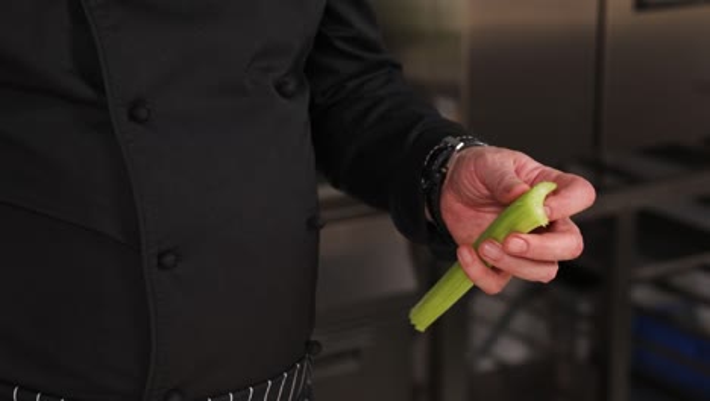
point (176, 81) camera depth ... 46.7 inches
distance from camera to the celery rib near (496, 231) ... 42.9 inches
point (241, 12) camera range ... 47.8 inches
